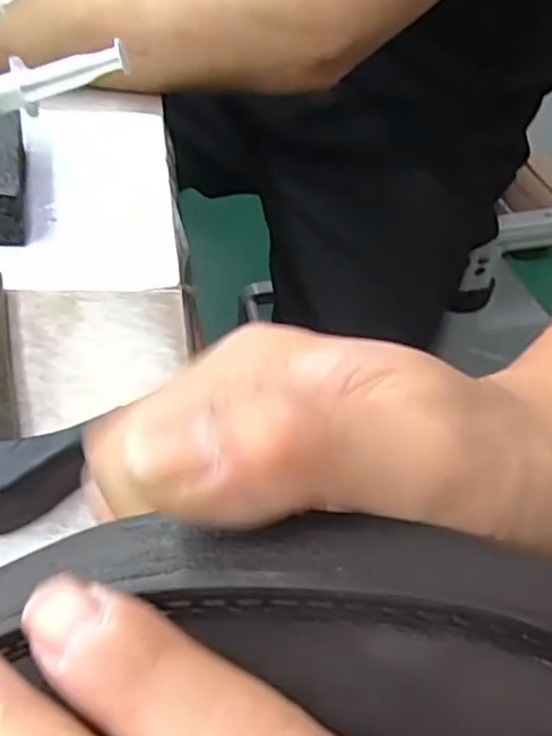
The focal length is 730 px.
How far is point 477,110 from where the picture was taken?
28.63 inches

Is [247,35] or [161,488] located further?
[247,35]

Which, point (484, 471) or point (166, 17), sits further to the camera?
point (166, 17)

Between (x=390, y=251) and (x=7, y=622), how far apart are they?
2.188 feet

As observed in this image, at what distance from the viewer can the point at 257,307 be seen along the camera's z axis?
128.0cm

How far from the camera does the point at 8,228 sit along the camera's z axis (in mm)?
353

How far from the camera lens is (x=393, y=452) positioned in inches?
5.75

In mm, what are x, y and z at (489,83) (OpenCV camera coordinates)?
(198, -265, 696)

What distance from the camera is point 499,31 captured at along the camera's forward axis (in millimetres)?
599

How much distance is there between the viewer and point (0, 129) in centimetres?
37.4

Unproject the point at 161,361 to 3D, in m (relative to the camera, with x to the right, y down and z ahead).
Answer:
(-0.050, -0.003, 0.314)

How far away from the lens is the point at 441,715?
12.7 cm

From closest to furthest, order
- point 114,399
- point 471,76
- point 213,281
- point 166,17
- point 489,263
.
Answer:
point 114,399, point 166,17, point 471,76, point 489,263, point 213,281

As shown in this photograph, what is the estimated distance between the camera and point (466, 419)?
0.526 feet

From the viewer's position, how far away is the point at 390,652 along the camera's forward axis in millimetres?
134

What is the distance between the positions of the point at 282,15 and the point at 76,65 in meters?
0.165

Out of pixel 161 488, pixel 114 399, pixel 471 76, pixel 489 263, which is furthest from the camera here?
pixel 489 263

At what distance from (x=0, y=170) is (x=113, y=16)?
144 millimetres

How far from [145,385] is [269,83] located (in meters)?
0.264

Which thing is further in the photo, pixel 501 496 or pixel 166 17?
pixel 166 17

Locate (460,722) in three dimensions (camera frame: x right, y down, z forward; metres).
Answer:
(0.031, 0.060, 0.127)

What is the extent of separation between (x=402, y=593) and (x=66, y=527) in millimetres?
156

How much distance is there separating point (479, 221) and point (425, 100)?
0.453 feet
